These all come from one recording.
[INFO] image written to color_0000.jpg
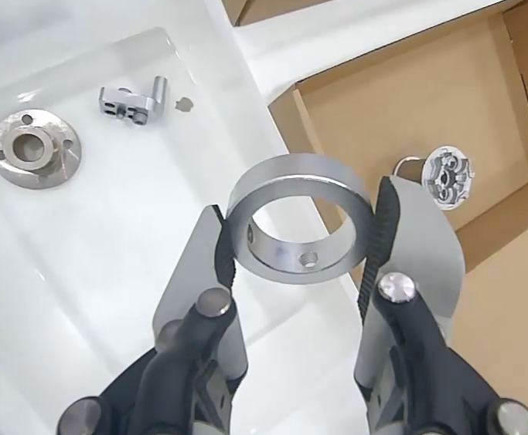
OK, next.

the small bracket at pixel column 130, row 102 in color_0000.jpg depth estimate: 28 cm
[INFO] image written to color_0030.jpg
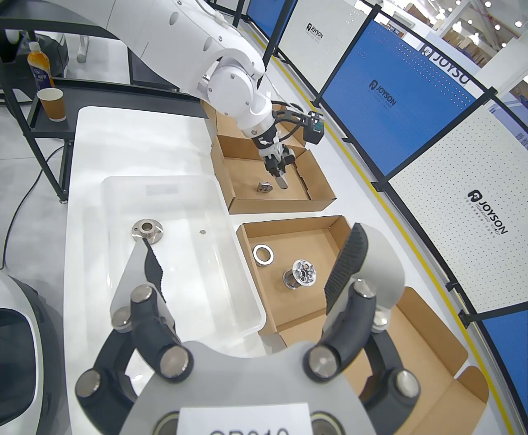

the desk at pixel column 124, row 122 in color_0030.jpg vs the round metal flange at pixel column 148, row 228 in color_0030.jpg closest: the round metal flange
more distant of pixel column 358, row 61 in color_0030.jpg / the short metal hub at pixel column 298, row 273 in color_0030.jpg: pixel column 358, row 61 in color_0030.jpg
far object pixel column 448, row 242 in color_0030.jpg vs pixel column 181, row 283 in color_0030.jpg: pixel column 448, row 242 in color_0030.jpg
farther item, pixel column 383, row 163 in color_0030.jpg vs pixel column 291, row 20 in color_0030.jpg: pixel column 291, row 20 in color_0030.jpg
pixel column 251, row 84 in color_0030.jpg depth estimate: 30 cm
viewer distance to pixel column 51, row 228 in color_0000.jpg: 29 cm
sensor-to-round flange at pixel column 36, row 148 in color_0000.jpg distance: 27 cm
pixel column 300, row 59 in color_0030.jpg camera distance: 131 cm
